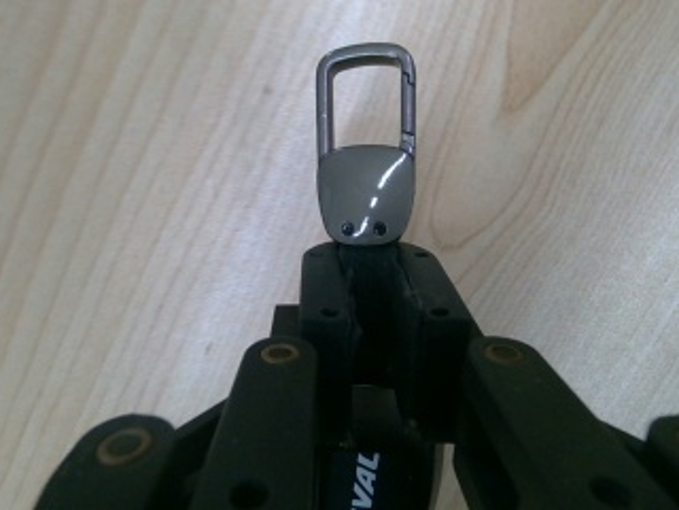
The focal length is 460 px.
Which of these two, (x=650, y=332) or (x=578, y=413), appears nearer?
(x=578, y=413)

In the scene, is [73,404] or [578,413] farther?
[73,404]

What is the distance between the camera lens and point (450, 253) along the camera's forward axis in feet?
0.45

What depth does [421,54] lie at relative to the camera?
0.429 feet

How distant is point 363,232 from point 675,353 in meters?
0.10

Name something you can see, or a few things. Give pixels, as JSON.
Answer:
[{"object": "small grey metal carabiner clip", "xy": [368, 149]}]

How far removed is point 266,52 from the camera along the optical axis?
0.434 feet

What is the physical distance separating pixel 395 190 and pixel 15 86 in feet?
0.41

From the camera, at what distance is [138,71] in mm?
134

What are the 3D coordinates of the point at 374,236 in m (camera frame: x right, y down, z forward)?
(0.007, -0.004, 0.100)

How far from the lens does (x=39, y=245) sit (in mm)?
141

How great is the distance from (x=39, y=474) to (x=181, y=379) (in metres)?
0.06

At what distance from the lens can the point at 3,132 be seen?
0.453 ft

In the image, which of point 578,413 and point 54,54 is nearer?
point 578,413

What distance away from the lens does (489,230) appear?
5.29 inches

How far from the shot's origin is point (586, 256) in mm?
134

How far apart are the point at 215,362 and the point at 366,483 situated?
7.2cm

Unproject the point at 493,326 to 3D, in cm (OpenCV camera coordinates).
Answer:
(4.5, 2.1, 13.7)
